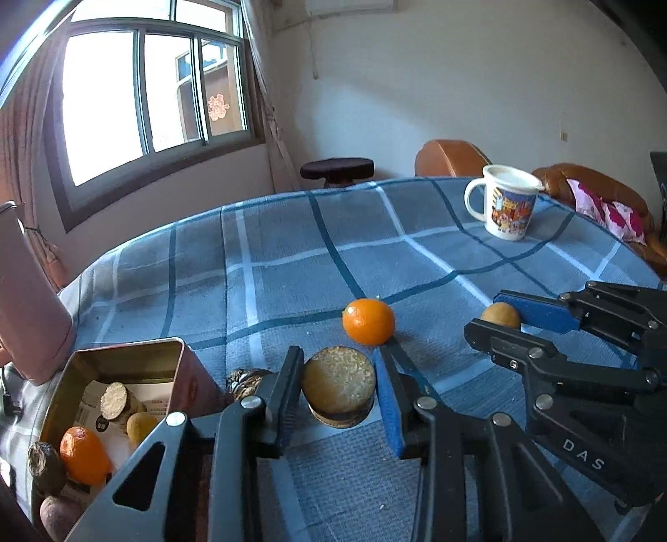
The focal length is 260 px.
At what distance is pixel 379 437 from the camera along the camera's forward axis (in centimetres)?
13.2

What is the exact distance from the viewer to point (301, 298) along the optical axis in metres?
0.24

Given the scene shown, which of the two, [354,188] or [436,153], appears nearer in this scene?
[354,188]

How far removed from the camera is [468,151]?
1.08 m

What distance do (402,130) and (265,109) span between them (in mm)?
1256

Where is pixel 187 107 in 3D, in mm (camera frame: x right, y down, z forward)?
(-978, -1187, 1161)

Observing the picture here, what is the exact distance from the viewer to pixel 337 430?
0.14 m

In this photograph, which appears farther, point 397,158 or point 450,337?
point 397,158

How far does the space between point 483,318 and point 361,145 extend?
2450 millimetres

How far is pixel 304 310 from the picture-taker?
22.9 centimetres

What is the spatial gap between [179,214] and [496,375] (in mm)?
1531

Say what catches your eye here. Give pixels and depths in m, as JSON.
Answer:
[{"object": "open tin box", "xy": [125, 359], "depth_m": 0.151}, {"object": "dark wrinkled fruit", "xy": [246, 382], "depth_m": 0.144}, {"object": "dark stool", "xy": [338, 169], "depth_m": 1.831}, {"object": "blue plaid tablecloth", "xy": [292, 250], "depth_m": 0.306}, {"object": "flat-topped round brown fruit", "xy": [339, 386], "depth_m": 0.104}, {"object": "orange", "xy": [368, 321], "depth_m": 0.182}]

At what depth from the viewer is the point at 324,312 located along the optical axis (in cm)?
22.9

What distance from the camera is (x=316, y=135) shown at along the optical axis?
2.17m

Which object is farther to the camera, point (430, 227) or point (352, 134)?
point (352, 134)

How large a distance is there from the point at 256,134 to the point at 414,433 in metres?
2.41

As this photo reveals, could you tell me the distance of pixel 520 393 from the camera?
13.7cm

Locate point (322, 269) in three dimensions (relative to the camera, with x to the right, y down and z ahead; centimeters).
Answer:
(-1.5, -2.0, 28.3)
